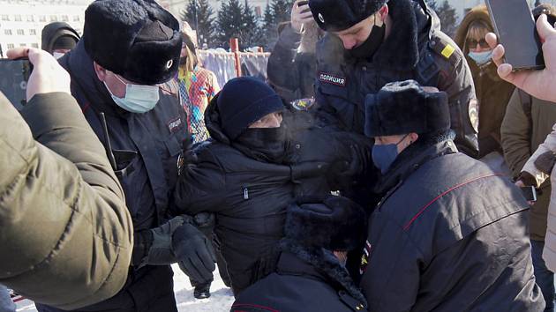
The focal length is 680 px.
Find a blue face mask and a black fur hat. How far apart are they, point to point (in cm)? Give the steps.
Blue face mask: pixel (137, 97), depth ~ 215.9 cm
Black fur hat: pixel (405, 110), depth ~ 202.4 cm
Difference in the image plane ~ 83.2 cm
Depth difference = 215.9 - 202.4 = 13.5 cm
Straight-line distance = sqrt(difference in the image plane**2 + depth difference**2) = sqrt(83.2**2 + 13.5**2) = 84.3 cm
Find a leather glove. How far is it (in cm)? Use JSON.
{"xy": [182, 248], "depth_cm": 205.8}
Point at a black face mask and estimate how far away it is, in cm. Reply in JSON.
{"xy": [264, 144], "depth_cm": 225.9}
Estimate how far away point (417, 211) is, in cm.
188.2
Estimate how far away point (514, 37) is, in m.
1.917
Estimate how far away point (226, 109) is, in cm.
226.4
